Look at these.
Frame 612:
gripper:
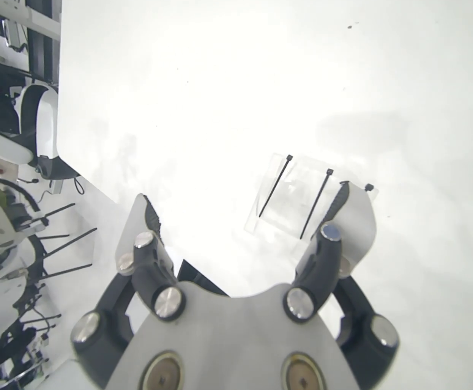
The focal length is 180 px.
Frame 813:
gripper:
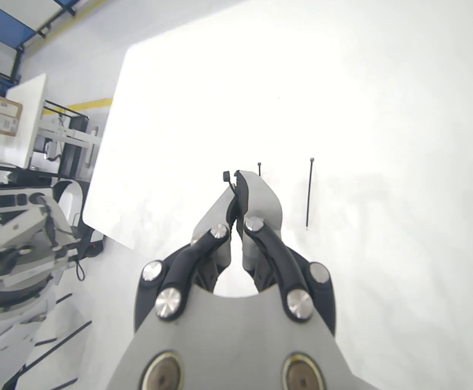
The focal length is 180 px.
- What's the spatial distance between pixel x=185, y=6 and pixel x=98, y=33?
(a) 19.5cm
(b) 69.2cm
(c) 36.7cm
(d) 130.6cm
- d
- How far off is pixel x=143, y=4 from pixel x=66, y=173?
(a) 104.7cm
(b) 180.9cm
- b
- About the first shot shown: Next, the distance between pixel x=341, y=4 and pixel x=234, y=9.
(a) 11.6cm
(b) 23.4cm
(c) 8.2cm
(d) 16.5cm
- a
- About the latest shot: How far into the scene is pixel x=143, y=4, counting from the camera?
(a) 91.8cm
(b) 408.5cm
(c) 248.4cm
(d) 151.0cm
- d
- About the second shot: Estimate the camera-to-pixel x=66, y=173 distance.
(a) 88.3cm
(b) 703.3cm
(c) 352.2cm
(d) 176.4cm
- d
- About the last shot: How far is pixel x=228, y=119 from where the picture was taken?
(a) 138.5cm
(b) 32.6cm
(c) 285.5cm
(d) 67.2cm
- b
